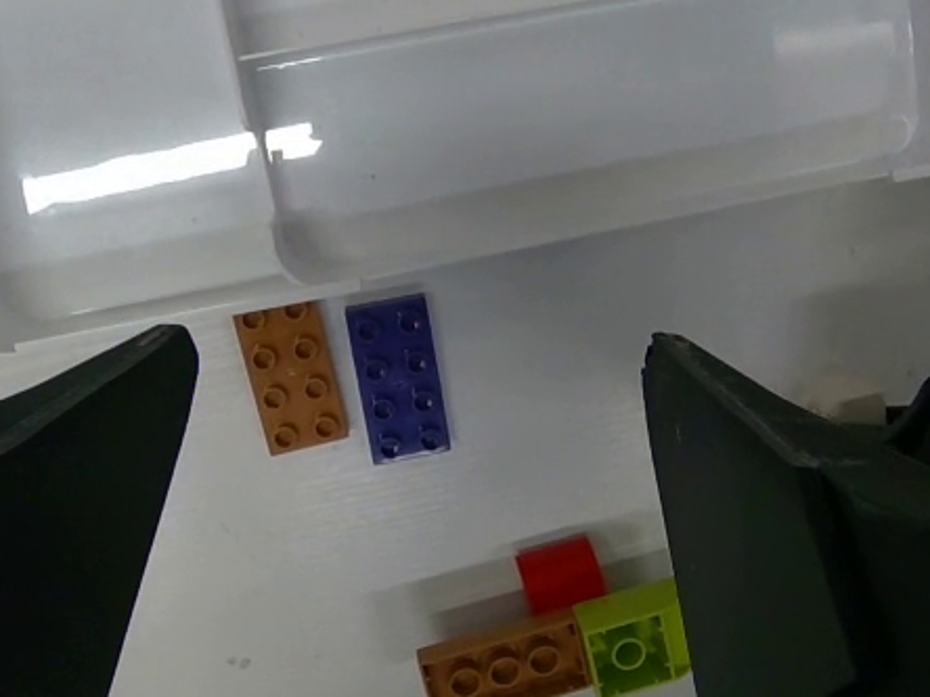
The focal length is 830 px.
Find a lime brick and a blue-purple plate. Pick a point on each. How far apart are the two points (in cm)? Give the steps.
Lime brick: pixel (637, 639), depth ~ 31.5 cm
Blue-purple plate: pixel (399, 377), depth ~ 32.1 cm
Gap across the image ~ 13.6 cm
Depth gap = 32.1 - 31.5 = 0.6 cm
Total distance = sqrt(gap across the image**2 + depth gap**2) = sqrt(13.6**2 + 0.6**2) = 13.6 cm
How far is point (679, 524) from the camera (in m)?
0.13
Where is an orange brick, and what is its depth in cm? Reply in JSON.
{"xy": [501, 672], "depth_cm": 32.6}
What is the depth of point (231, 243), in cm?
31.1
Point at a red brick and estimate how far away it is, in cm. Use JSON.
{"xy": [562, 572], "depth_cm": 33.3}
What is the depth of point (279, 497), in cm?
33.1
